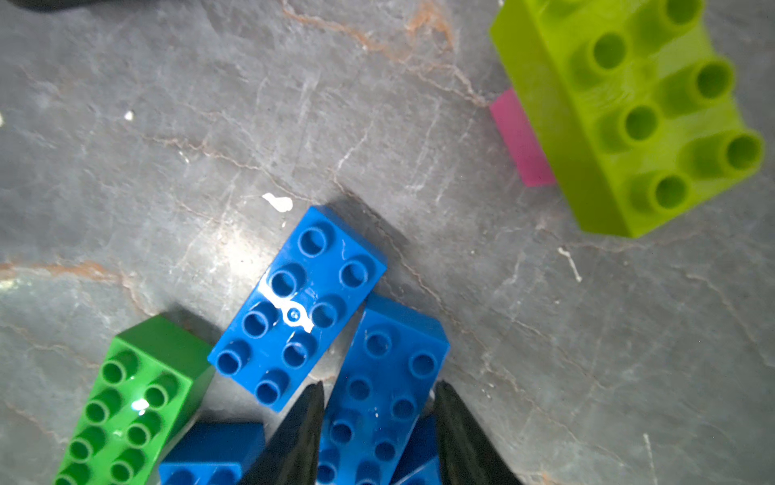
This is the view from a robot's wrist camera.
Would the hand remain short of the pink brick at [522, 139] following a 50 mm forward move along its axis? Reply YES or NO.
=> NO
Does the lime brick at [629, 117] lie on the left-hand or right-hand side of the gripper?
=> Right
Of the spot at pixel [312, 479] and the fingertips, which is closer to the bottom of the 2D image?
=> The spot at pixel [312, 479]
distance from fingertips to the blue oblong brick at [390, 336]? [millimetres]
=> 23 mm
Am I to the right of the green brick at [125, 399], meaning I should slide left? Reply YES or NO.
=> YES
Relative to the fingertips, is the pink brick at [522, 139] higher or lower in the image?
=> Higher
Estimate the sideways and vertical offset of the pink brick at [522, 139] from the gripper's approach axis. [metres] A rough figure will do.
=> 0.05 m to the right, 0.08 m up
